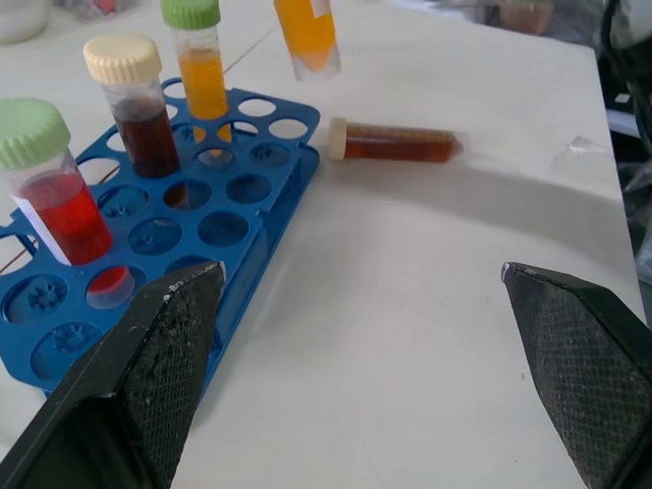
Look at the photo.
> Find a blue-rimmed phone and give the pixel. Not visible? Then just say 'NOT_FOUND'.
NOT_FOUND
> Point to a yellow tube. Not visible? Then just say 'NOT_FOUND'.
(205, 76)
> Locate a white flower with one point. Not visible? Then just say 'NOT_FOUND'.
NOT_FOUND
